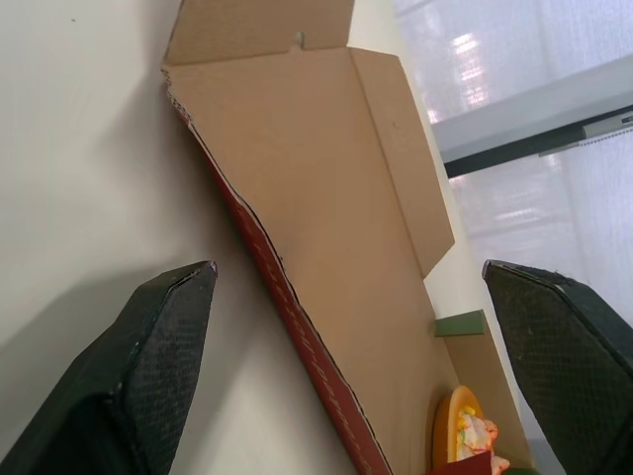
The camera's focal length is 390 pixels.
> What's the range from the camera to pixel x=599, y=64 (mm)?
690mm
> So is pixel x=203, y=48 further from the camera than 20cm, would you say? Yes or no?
no
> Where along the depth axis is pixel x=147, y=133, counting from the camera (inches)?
4.2in
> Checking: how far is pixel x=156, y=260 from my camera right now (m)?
0.103m
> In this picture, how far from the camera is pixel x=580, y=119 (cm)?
73.8cm
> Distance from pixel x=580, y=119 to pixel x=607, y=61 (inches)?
3.9in
